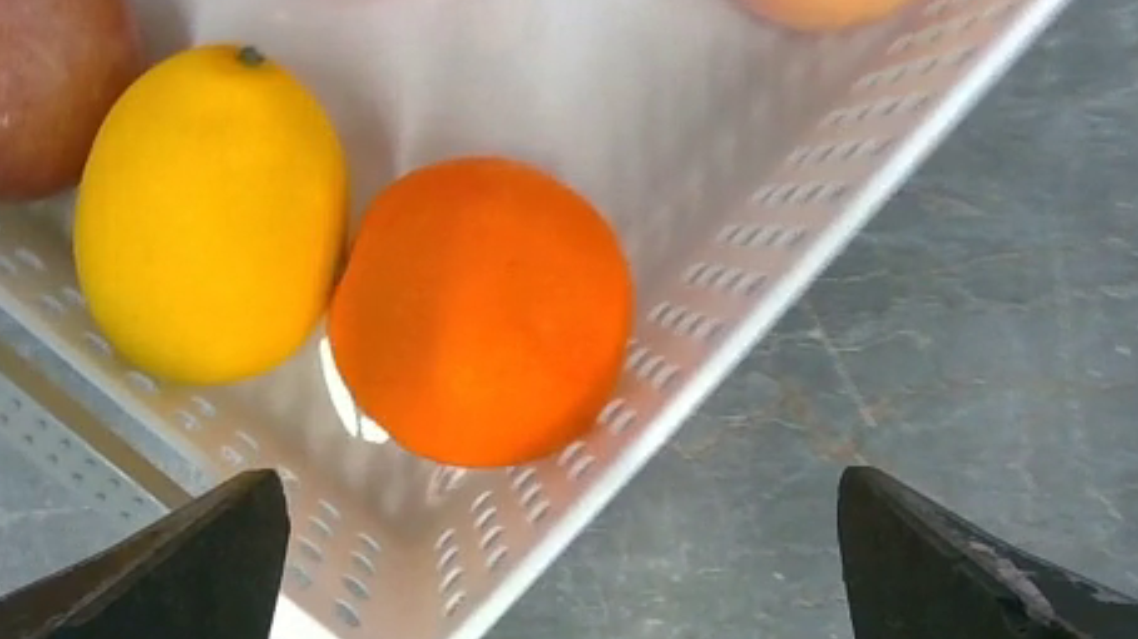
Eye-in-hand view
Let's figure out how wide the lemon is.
Approx. 6 centimeters.
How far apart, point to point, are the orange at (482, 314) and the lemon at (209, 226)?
Approx. 6 centimeters.
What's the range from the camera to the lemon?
Approx. 21 centimeters.
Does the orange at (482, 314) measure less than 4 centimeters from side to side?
No.
